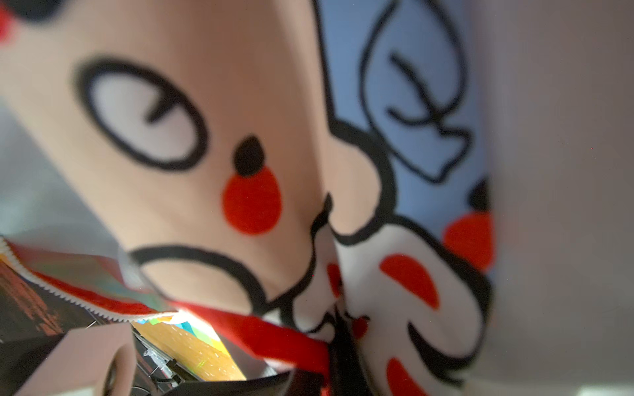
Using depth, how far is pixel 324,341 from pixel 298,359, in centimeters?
My estimate is 1.1 cm.
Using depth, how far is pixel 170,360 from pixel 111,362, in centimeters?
My estimate is 55.9 cm.
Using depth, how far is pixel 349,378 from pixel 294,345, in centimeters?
My estimate is 1.8 cm.
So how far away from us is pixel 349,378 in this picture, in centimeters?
I'd say 6.5 cm.
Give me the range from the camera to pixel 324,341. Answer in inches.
Somewhere near 3.0 in.
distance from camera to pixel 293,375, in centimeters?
6.2 cm.
